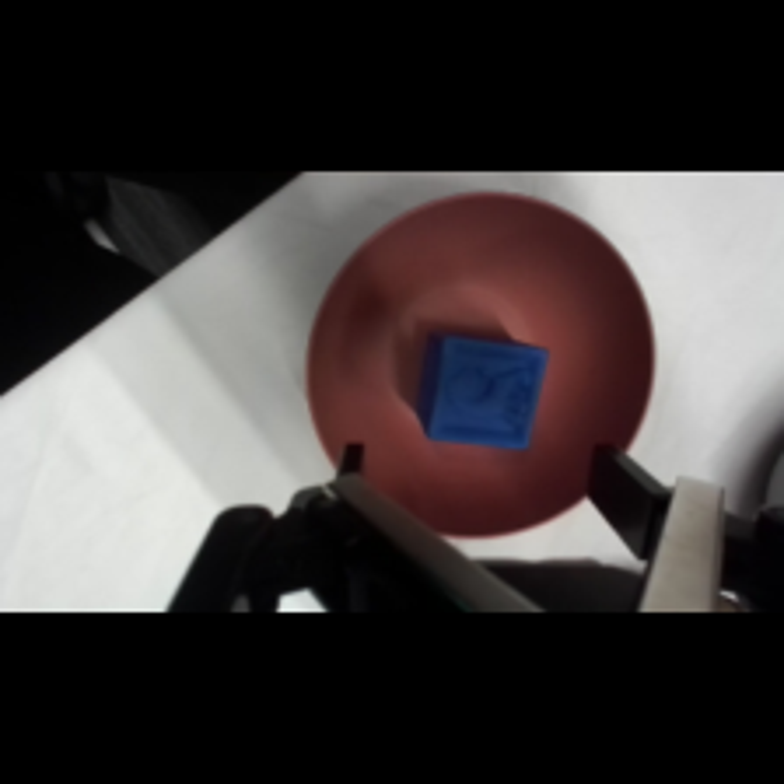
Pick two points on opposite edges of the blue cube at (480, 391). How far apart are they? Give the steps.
True span ≈ 5.3 cm
Edges: (472, 442), (488, 342)
Span in the image = √((488 − 472)² + (442 − 342)²) = 101 px
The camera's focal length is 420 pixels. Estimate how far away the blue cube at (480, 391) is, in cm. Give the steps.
Depth = focal length × true span / span in the image = 420 × 5.3 / 101 = 22.0 cm
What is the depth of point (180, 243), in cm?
113.7
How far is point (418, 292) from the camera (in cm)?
25.1
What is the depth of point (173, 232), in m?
1.129
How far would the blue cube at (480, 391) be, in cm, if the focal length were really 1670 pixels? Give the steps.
Depth = focal length × true span / span in the image = 1670 × 5.3 / 101 = 87.6 cm
